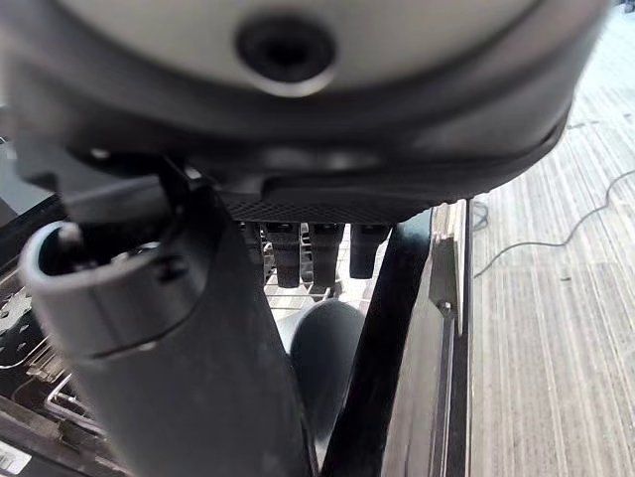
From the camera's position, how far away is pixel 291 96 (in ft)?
0.154

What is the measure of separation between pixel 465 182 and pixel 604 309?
0.855 m

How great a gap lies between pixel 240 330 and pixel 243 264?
0.044ft

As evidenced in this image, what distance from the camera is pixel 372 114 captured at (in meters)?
0.050

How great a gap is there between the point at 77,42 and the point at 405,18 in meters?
0.044

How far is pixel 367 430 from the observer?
7.5cm

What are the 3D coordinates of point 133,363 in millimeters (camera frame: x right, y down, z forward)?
(-30, 19, 49)

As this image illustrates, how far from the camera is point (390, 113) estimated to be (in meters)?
0.050

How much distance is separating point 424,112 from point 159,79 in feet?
0.137

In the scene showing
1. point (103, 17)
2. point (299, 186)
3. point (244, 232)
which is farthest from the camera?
point (244, 232)

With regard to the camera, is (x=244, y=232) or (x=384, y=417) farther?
(x=244, y=232)

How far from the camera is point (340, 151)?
0.055 meters

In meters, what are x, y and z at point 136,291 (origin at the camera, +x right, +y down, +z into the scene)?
(-0.028, 0.006, 0.046)

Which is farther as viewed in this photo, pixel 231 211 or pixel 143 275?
pixel 231 211

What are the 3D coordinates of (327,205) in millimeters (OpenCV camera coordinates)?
(3, -11, 77)

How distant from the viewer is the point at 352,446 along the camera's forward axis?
73mm

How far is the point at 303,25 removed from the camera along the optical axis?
0.040 meters

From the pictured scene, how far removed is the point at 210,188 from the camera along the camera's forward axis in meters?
0.062

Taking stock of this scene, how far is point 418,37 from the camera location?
4.1 cm

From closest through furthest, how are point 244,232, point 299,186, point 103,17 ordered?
point 103,17
point 299,186
point 244,232

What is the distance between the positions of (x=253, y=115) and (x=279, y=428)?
0.065m
